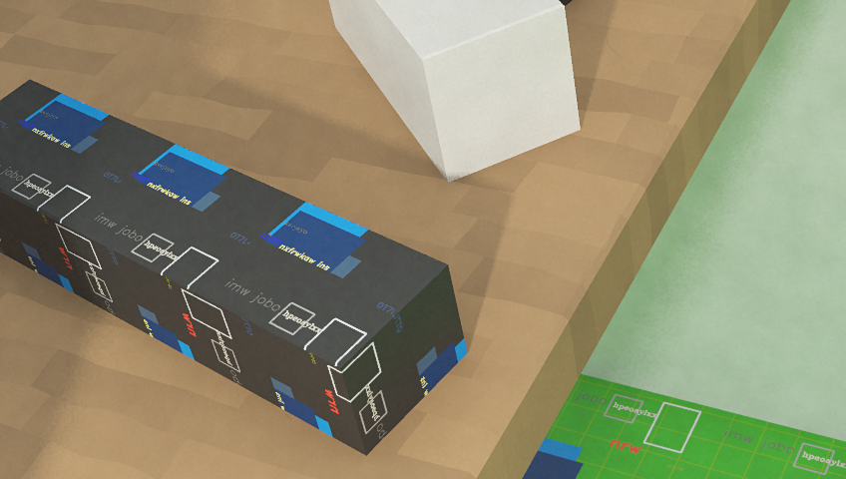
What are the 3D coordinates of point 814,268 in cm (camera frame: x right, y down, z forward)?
(36.6, 2.7, 144.9)

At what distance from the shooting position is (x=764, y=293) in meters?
1.502

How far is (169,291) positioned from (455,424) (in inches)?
3.69

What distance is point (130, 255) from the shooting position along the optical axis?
0.463 meters

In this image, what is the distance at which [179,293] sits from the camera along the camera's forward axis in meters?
0.455

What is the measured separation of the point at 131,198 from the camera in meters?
0.484

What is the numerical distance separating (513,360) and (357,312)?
55 mm

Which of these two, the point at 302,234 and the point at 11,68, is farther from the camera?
the point at 11,68

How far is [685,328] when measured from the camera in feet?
5.213

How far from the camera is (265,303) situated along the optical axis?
0.437 meters

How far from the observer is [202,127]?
57.1 centimetres

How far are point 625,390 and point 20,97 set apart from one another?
1.227 meters

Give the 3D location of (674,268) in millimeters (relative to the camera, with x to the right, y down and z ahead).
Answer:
(250, 29, 1537)

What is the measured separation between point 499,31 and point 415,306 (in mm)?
108

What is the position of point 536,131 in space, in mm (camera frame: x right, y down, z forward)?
(38, -37, 524)

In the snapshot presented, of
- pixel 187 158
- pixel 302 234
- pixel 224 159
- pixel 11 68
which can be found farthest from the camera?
pixel 11 68

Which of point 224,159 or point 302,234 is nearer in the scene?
point 302,234

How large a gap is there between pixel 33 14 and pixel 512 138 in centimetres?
24.2

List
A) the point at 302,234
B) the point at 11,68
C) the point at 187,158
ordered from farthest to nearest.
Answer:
the point at 11,68 → the point at 187,158 → the point at 302,234

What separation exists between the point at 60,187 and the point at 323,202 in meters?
0.088

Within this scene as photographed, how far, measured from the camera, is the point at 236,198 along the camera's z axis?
1.558 ft

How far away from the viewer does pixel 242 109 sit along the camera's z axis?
1.888 feet
